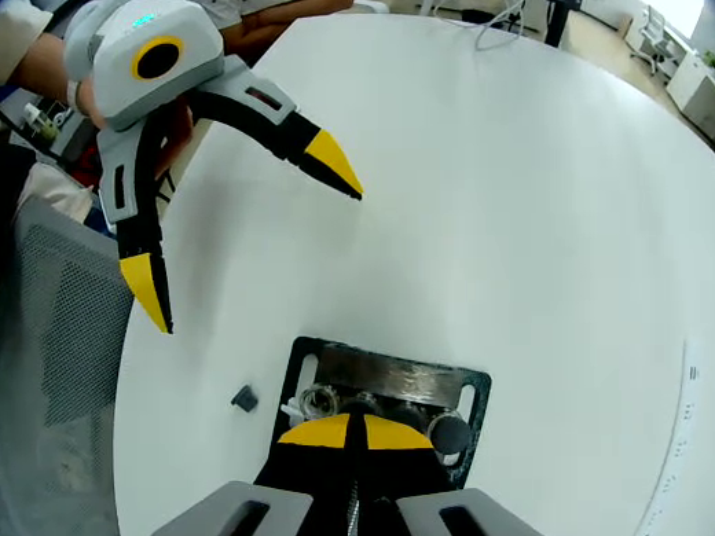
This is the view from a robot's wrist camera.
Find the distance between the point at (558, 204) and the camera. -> 0.207 m
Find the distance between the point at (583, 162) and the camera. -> 0.218 m
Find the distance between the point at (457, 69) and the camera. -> 0.276 m
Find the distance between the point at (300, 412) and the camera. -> 0.139 m
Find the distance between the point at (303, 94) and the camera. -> 0.282 m
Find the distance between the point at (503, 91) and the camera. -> 0.258 m
